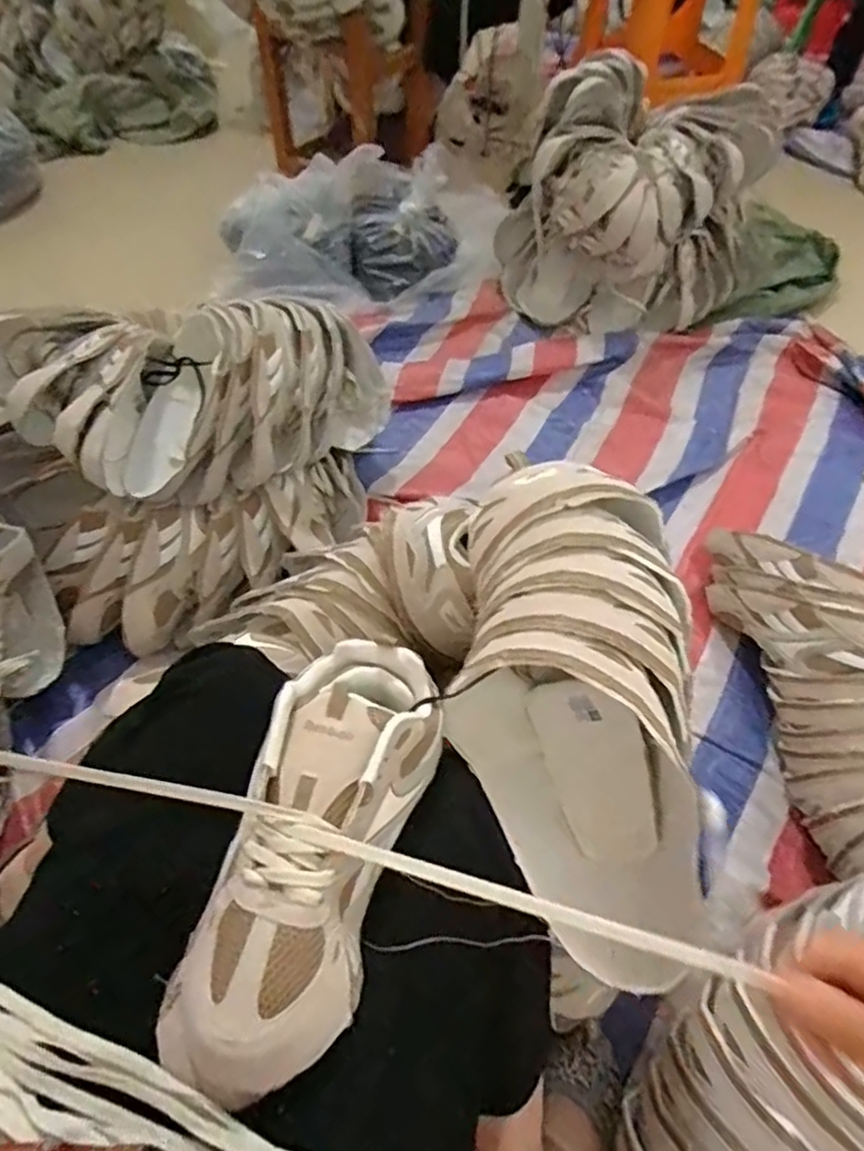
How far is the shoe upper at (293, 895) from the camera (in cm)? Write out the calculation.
Edge pixels: (398, 646), (223, 1109)
Physical size ≈ 30.1 cm
Size in pixels = √((398 − 223)² + (1109 − 646)²) = 495 px
Focal length ≈ 650 px
Distance = focal length × physical size ÷ size in pixels = 650 × 30.1 ÷ 495 = 39.5 cm
